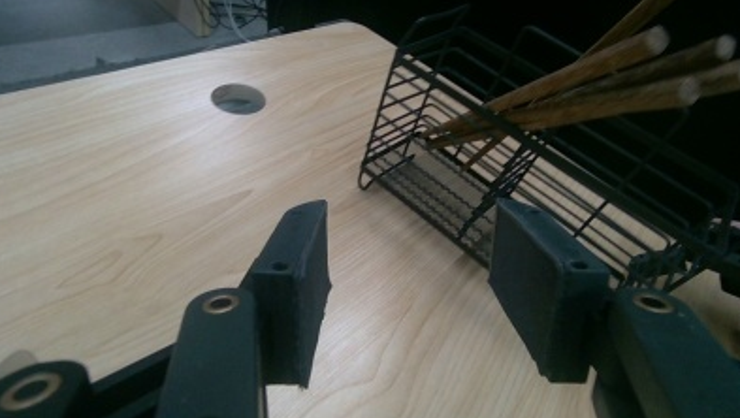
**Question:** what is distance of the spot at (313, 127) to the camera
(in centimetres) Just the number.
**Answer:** 38.4

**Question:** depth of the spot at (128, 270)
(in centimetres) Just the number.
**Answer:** 24.6

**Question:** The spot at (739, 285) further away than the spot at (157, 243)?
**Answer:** yes

